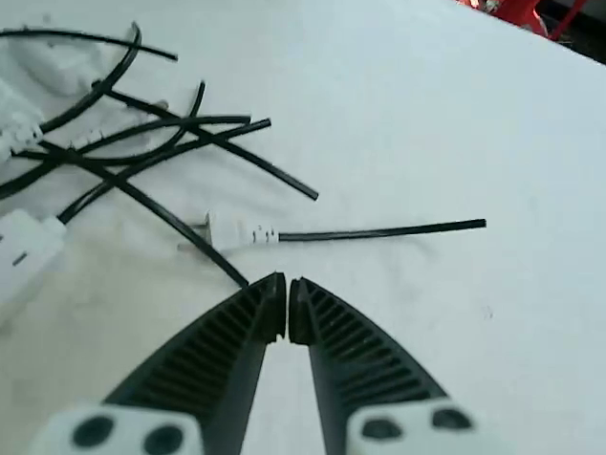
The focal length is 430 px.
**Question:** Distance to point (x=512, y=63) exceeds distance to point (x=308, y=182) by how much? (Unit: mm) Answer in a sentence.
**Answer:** The depth of point (x=512, y=63) minus the depth of point (x=308, y=182) comes out to 148 mm.

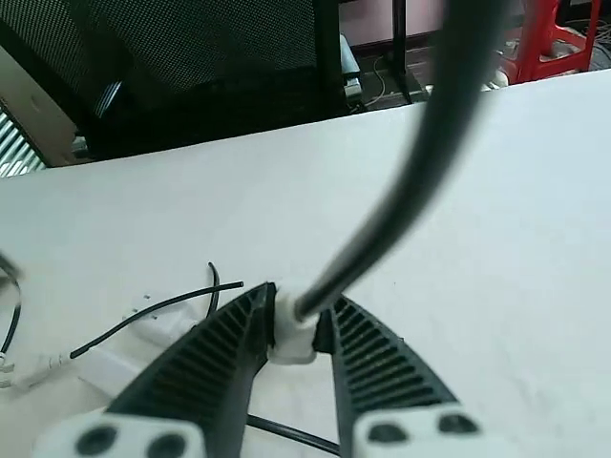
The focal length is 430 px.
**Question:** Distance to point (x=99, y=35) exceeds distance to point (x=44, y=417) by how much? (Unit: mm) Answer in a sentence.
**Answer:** The depth of point (x=99, y=35) minus the depth of point (x=44, y=417) comes out to 292 mm.

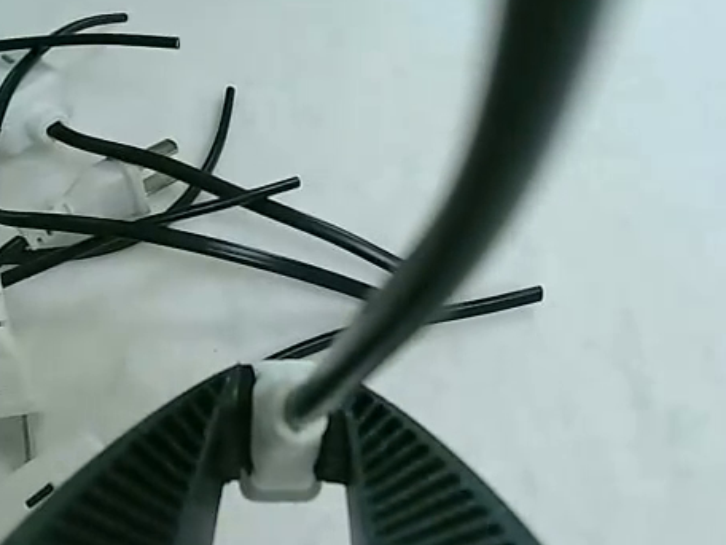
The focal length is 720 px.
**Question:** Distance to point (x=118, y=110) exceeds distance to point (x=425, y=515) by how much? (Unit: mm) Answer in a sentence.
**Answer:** The depth of point (x=118, y=110) minus the depth of point (x=425, y=515) comes out to 156 mm.

